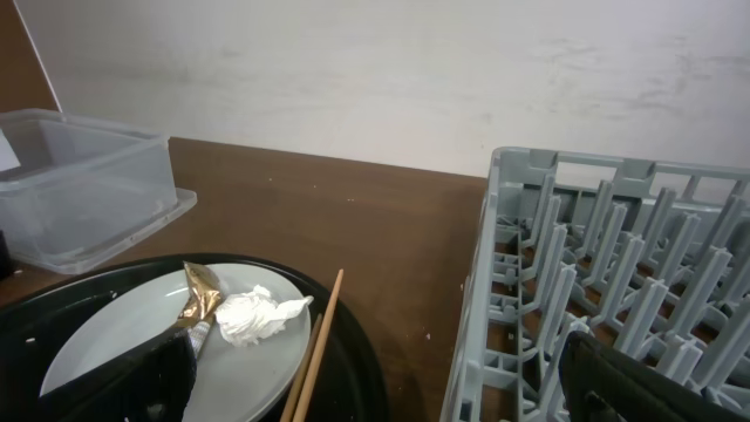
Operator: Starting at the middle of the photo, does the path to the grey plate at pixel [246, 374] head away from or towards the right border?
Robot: away from
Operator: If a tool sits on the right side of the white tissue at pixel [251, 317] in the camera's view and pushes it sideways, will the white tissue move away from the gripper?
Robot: yes
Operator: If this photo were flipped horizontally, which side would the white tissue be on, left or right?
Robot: right
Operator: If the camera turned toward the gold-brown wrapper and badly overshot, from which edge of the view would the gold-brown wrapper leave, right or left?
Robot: right
